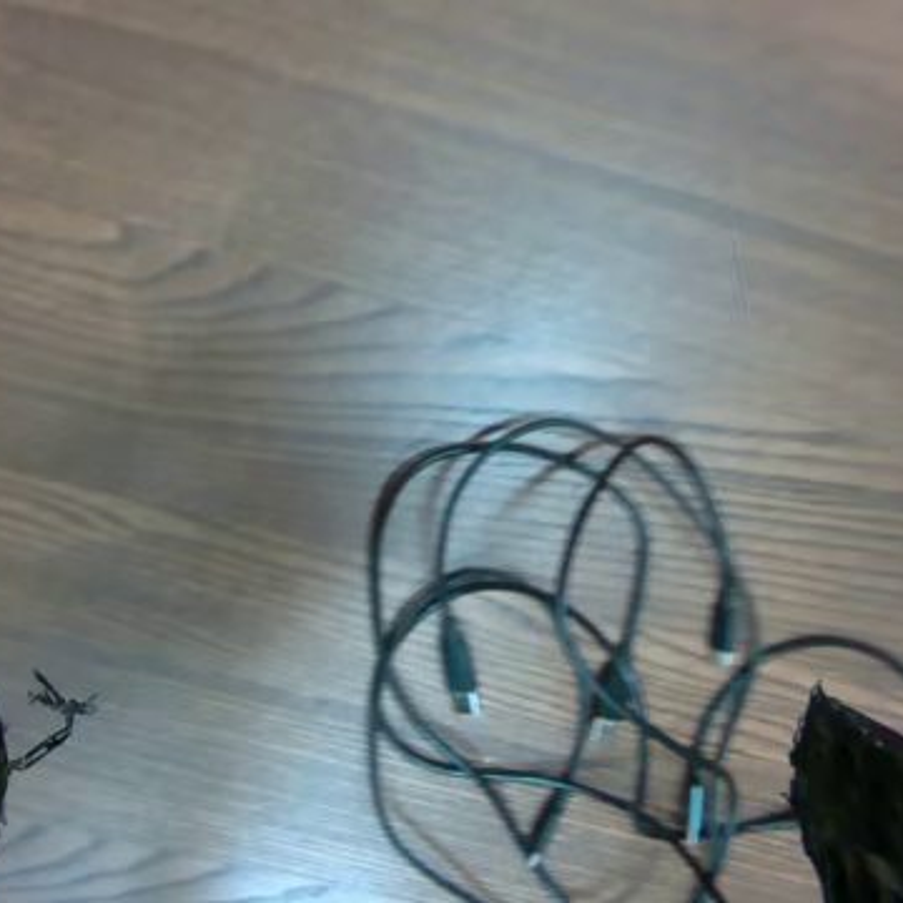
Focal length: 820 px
Q: I need to know whether the black plug @ (455, 648) is less than 600 millimetres from the hand's fingertips.
A: Yes
